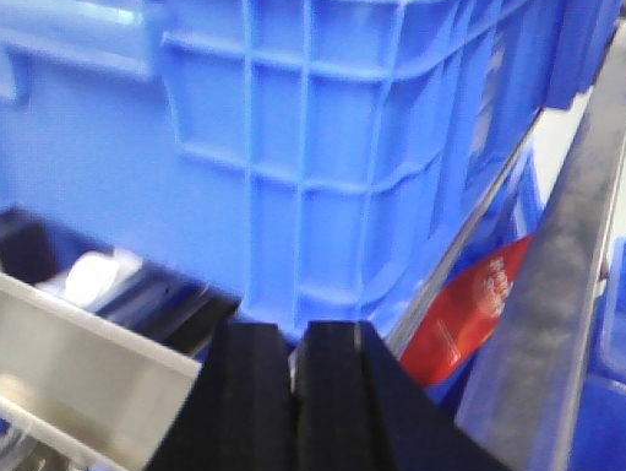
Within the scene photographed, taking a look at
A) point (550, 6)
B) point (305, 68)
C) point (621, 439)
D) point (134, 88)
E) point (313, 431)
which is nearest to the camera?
point (313, 431)

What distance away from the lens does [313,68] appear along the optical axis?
0.231m

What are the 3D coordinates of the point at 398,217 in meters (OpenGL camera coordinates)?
(0.041, 0.009, -0.293)

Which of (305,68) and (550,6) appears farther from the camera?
(550,6)

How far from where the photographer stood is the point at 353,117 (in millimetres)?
241

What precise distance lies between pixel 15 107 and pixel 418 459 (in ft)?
1.082

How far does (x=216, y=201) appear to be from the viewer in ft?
0.955

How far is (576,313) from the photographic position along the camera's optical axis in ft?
1.016

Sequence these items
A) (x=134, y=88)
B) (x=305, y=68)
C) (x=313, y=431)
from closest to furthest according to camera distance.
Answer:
(x=313, y=431) → (x=305, y=68) → (x=134, y=88)

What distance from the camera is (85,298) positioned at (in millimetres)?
343

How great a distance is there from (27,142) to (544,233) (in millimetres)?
310

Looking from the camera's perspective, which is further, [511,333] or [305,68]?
[511,333]

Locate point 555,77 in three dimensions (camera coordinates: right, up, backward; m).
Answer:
(0.237, 0.155, -0.604)

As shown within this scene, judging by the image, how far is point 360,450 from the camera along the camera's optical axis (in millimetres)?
82

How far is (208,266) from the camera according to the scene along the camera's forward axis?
0.315 m

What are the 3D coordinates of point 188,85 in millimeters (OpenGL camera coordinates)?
(-56, 67, -266)

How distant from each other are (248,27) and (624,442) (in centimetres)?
83.9

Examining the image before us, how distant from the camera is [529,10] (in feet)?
1.395

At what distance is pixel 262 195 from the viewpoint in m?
0.275

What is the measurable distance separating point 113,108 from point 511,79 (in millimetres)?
294

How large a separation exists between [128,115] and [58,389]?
138mm

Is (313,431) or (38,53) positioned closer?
(313,431)

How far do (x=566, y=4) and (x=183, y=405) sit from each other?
0.585 meters
